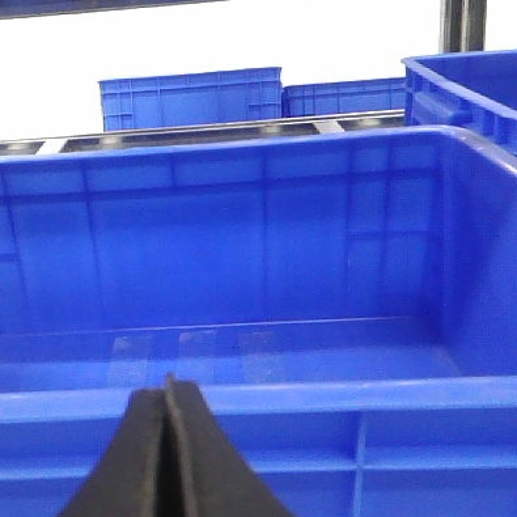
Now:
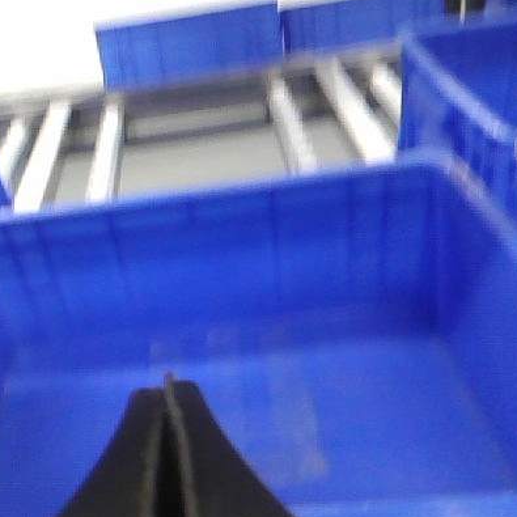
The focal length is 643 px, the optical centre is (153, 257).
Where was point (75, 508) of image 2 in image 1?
on the gripper
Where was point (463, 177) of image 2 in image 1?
[477, 141]
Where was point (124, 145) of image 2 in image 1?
hidden
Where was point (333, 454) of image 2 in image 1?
hidden
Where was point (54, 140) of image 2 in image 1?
hidden
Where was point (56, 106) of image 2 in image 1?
[53, 140]
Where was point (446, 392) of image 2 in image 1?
hidden
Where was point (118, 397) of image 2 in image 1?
[72, 381]
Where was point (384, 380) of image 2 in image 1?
[380, 379]
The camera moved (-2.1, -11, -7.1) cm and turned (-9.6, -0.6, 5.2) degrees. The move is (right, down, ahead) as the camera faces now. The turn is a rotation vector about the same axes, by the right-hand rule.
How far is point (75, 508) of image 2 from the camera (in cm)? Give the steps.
In image 1: it moves with the camera, so can't triangulate
Depth ~ 7.6 cm
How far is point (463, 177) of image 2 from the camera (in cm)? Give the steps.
In image 1: (477, 141)
Lens distortion: small
Without the rotation = (477, 141) rotated by (9.6, 0.6, -5.2) degrees = (484, -7)
Parallax in y = -7 - 177 = -184 px
Pixels from centre = -7 - 257 = -264 px
Depth = (focal length * move down - pixels from centre * move ahead) / parallax = (643 * (-11) - (-264) * (-7.1)) / (-184) = (-7073 - 1874.4) / (-184) = -8947.4 / (-184) = 48.6 cm
